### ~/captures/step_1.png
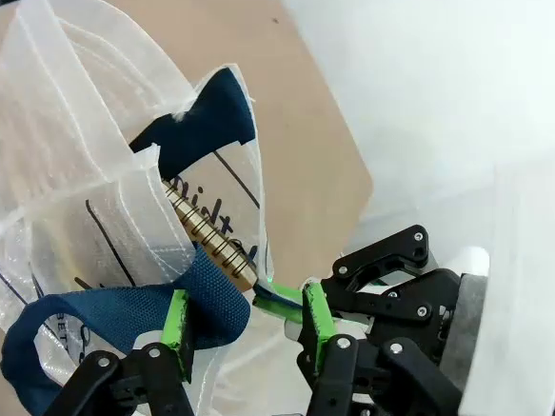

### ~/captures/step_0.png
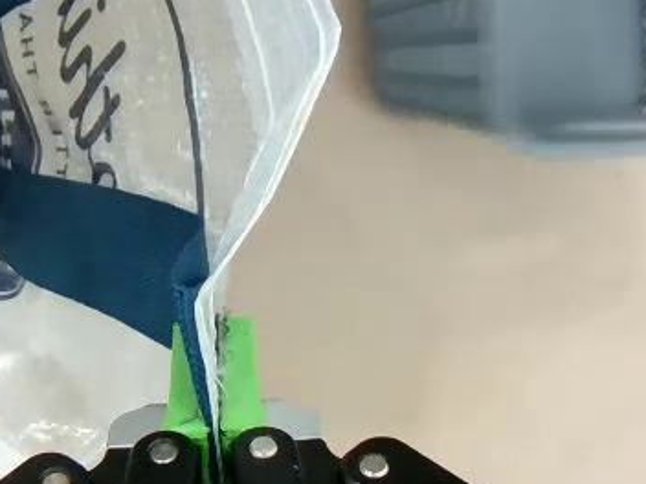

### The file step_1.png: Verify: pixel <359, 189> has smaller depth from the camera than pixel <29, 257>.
no

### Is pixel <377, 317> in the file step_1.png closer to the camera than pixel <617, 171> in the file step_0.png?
yes

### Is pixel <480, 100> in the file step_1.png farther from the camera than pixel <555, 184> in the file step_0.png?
yes

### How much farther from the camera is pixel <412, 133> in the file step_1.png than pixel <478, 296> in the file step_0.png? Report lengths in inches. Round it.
33 inches

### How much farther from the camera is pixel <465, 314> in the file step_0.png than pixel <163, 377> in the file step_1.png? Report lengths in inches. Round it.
13 inches

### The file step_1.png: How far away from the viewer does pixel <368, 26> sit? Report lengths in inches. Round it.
approx. 41 inches

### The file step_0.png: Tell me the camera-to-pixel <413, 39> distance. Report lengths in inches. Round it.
approx. 12 inches

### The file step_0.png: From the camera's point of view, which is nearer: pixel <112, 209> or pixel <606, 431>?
pixel <112, 209>

